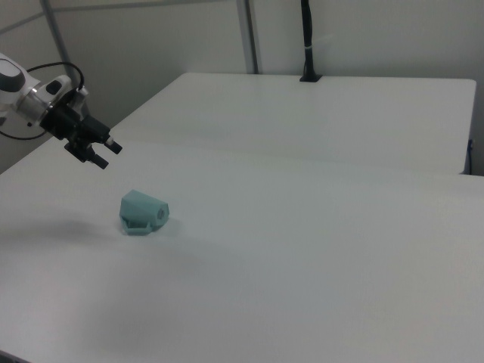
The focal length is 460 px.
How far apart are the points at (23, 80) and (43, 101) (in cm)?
6.0
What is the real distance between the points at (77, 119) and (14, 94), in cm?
14.7
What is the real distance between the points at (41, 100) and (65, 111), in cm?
5.4
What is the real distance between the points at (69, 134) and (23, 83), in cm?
15.6
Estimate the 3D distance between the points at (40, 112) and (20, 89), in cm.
7.6
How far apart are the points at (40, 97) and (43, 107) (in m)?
0.02
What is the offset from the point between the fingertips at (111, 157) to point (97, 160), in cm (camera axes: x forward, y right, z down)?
2.3, -4.1, 0.6
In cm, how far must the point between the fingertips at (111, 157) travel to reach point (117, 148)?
4.9
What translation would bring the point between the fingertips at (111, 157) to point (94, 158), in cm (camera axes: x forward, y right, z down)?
2.2, -4.7, 0.1
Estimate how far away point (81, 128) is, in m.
1.03
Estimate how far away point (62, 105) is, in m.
1.03
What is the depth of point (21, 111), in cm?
100.1
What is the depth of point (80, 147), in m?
1.07
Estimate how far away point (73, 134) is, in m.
1.06
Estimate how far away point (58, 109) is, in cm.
101.7
